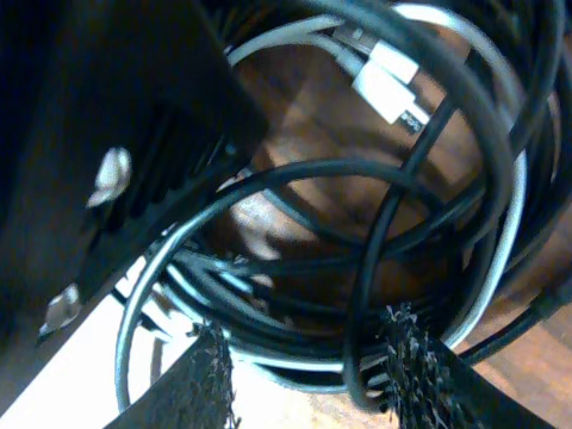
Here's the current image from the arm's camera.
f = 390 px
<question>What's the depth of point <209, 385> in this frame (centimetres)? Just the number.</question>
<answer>8.2</answer>
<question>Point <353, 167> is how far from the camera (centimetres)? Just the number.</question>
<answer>9.7</answer>
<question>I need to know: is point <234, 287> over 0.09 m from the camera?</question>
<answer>Yep.</answer>
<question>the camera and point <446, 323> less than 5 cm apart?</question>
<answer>Nope.</answer>
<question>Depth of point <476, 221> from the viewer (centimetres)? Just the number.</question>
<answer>9.4</answer>
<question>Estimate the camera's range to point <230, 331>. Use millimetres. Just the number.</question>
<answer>115</answer>
